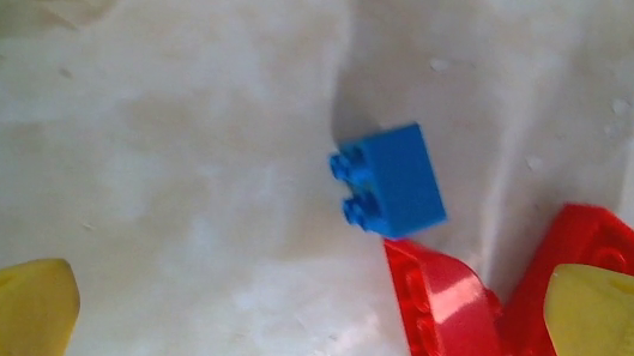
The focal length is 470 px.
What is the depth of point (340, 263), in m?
0.168
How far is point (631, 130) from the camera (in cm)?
19.6
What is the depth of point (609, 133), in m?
0.194
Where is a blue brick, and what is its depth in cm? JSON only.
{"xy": [391, 179], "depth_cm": 14.1}
